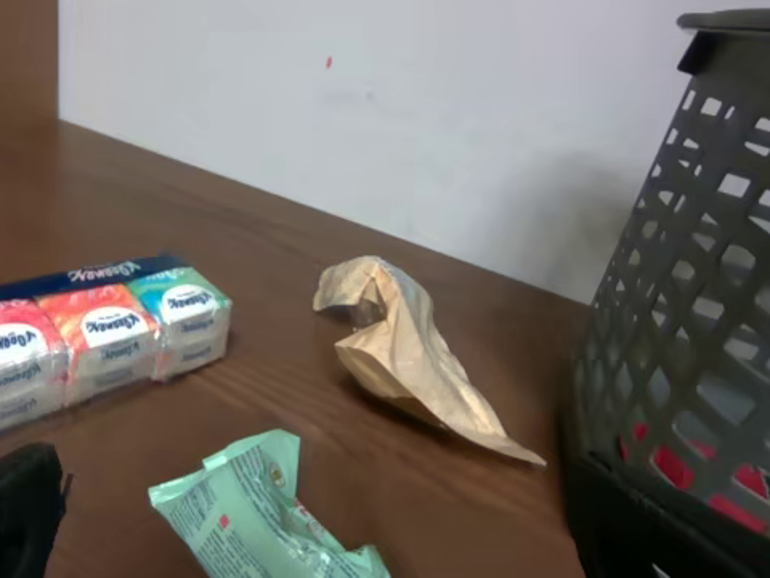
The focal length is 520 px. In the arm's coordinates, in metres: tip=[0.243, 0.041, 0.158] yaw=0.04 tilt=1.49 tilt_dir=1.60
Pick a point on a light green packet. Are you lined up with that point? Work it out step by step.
Light green packet: at (231, 508)
Where the gripper would land if lowered vertically: below the picture
Offset right in the picture ≈ -0.006 m
Offset up in the picture ≈ 0.086 m
Picture right, in the arm's axes = (cos(yaw), sin(yaw)) = (cos(0.04), sin(0.04)) = (0.999, 0.040)
Picture up, in the arm's axes = (-sin(yaw), cos(yaw)) = (-0.040, 0.999)
Move = offset right * picture right + offset up * picture up = -0.006 * (0.999, 0.040) + 0.086 * (-0.040, 0.999) = (-0.009, 0.086) m
Goal = tip + move = (0.243, 0.041) + (-0.009, 0.086) = (0.234, 0.127) m
Length of the move = sqrt((-0.009)^2 + 0.086^2) = 0.086 m
Lined up (within 0.02 m)? 0.086 >= 0.02, so no
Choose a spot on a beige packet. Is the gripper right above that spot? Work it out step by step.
Beige packet: at (395, 354)
Where the gripper would land if lowered vertically: below the picture
Offset right in the picture ≈ 0.082 m
Offset up in the picture ≈ 0.209 m
Picture right, in the arm's axes = (cos(yaw), sin(yaw)) = (cos(0.04), sin(0.04)) = (0.999, 0.040)
Picture up, in the arm's axes = (-sin(yaw), cos(yaw)) = (-0.040, 0.999)
Move = offset right * picture right + offset up * picture up = 0.082 * (0.999, 0.040) + 0.209 * (-0.040, 0.999) = (0.074, 0.212) m
Goal = tip + move = (0.243, 0.041) + (0.074, 0.212) = (0.317, 0.253) m
Length of the move = sqrt(0.074^2 + 0.212^2) = 0.225 m
Lined up (within 0.02 m)? 0.225 >= 0.02, so no
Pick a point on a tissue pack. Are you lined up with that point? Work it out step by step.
Tissue pack: at (106, 326)
Where the gripper would land if lowered vertically: below the picture
Offset right in the picture ≈ -0.093 m
Offset up in the picture ≈ 0.176 m
Picture right, in the arm's axes = (cos(yaw), sin(yaw)) = (cos(0.04), sin(0.04)) = (0.999, 0.040)
Picture up, in the arm's axes = (-sin(yaw), cos(yaw)) = (-0.040, 0.999)
Move = offset right * picture right + offset up * picture up = -0.093 * (0.999, 0.040) + 0.176 * (-0.040, 0.999) = (-0.100, 0.172) m
Goal = tip + move = (0.243, 0.041) + (-0.100, 0.172) = (0.143, 0.213) m
Length of the move = sqrt((-0.100)^2 + 0.172^2) = 0.199 m
Lined up (within 0.02 m)? 0.199 >= 0.02, so no
